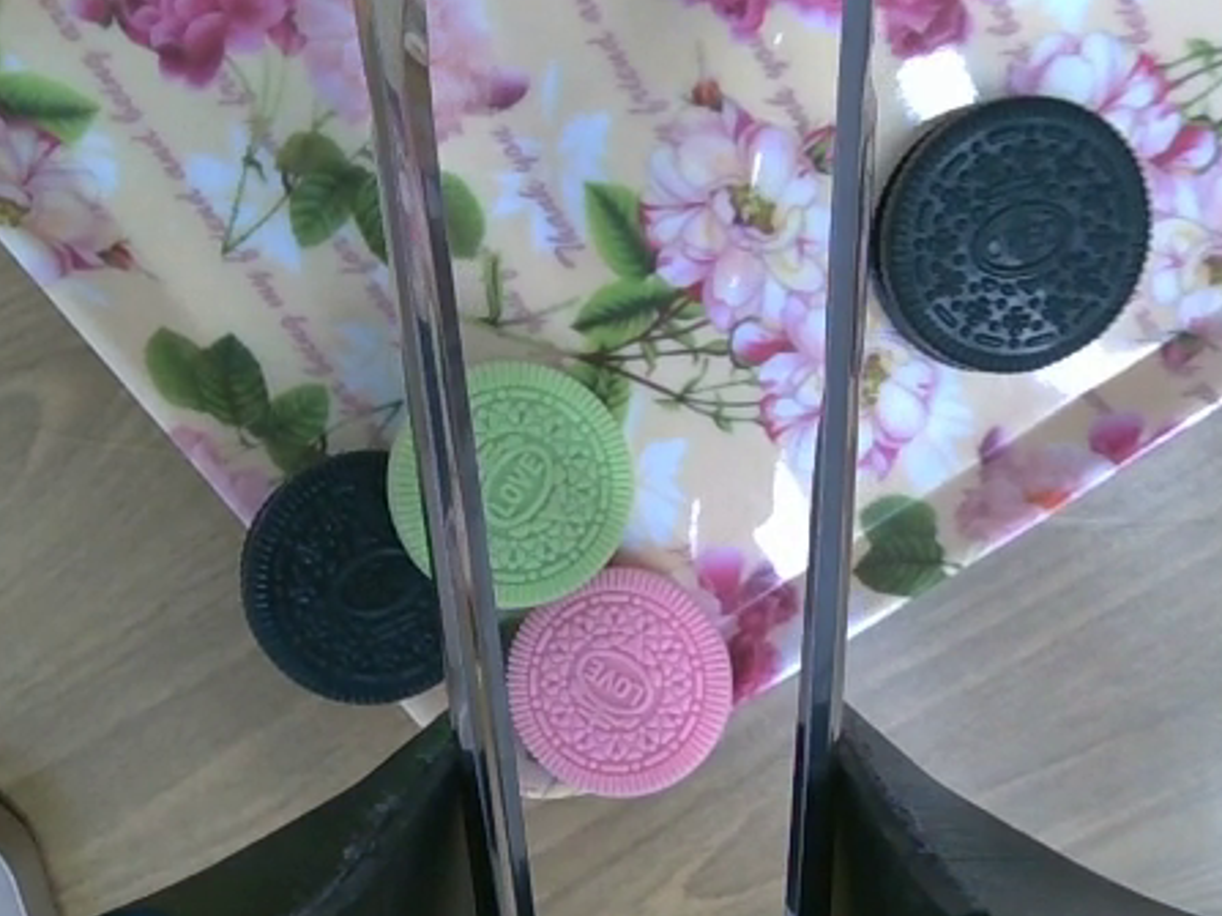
Can you tell me if the black cookie near [1012, 220] is right or left of the floral tray near [143, 105] in this shot?
right
Keeping the pink cookie near [616, 665] where it is, which way must the floral tray near [143, 105] be moved to reach it, right or left?
right
To reach the black cookie near [1012, 220], which vertical direction in the picture must the pink cookie near [616, 665] travel?
up
can you tell me if the floral tray near [143, 105] is down or up from the pink cookie near [616, 665] in the picture?
up
Is the measured width of the black cookie near [1012, 220] above 0.03 m?
yes
